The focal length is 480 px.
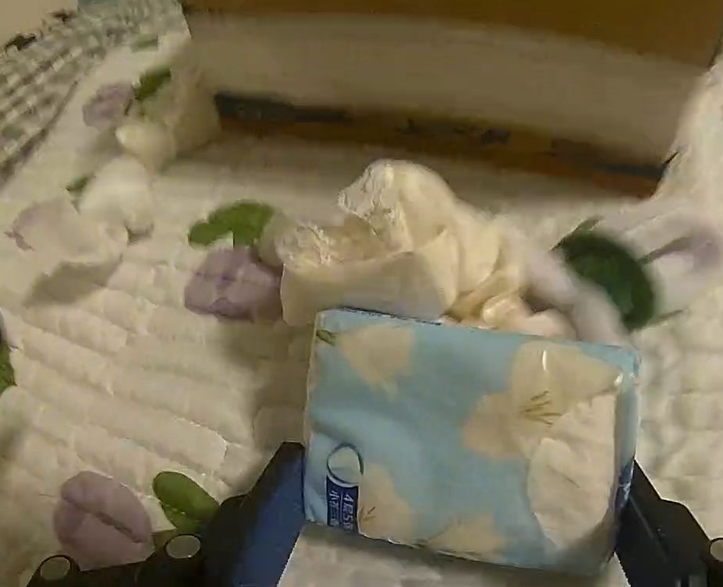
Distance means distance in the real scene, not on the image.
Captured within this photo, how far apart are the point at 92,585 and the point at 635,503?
10.9cm

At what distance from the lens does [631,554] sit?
0.076 metres

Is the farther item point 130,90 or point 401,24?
point 130,90

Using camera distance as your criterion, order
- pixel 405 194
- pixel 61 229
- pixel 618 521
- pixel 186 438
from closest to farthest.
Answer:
pixel 618 521 → pixel 405 194 → pixel 186 438 → pixel 61 229

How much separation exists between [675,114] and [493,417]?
133 mm

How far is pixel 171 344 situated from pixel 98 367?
0.113 ft

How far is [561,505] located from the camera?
86 millimetres

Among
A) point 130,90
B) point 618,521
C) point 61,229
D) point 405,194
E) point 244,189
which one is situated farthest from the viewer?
point 130,90

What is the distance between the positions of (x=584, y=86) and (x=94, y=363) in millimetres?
209

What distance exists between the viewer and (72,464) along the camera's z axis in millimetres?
142

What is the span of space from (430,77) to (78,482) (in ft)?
0.634

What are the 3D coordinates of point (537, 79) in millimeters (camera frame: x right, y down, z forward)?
(59, -78, 152)

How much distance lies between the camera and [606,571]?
0.093m

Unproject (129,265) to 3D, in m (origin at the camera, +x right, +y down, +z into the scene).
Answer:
(-0.104, -0.013, 0.196)

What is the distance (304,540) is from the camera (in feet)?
0.391

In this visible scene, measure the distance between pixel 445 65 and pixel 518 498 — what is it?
0.480ft

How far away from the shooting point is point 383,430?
10.1 cm

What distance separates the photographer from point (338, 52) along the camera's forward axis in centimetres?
17.2

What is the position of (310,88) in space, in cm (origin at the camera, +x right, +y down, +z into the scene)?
(-2.5, -8.7, 19.3)

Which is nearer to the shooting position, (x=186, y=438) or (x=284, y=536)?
(x=284, y=536)

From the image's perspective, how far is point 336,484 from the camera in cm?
10.4

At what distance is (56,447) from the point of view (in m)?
0.147
